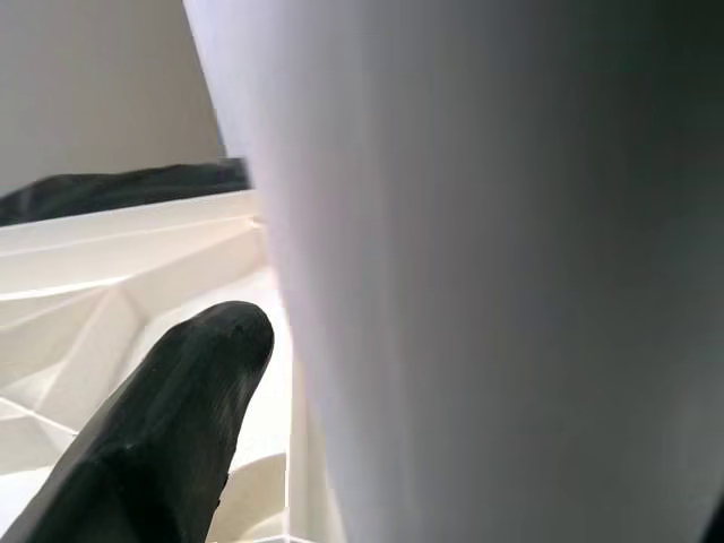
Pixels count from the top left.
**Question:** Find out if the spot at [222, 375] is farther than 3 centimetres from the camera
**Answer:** yes

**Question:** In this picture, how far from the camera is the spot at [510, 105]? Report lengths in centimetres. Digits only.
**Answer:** 5.1

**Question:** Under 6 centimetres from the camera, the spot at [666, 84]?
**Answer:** yes

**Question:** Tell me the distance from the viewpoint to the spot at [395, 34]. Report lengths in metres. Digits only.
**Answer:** 0.061

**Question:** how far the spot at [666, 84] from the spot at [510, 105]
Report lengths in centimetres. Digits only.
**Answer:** 1.5

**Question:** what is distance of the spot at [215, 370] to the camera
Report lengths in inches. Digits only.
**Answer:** 2.5

